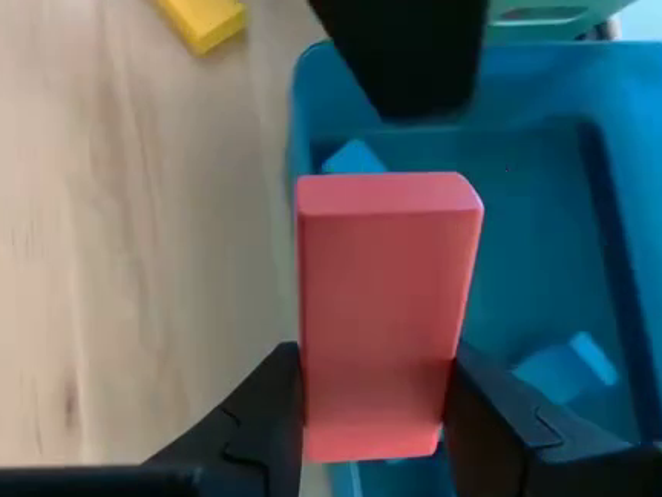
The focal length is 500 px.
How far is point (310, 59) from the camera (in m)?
0.182
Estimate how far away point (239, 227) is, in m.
0.237
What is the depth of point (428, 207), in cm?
7.5
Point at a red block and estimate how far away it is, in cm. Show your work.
Pixel: (385, 292)
Edge pixels: (300, 319), (465, 313)
Apparent size = √((465 − 300)² + (319 − 313)²) = 165 px
Actual size ≈ 2.8 cm
Depth = focal length × actual size ÷ apparent size = 500 × 2.8 ÷ 165 = 8.5 cm
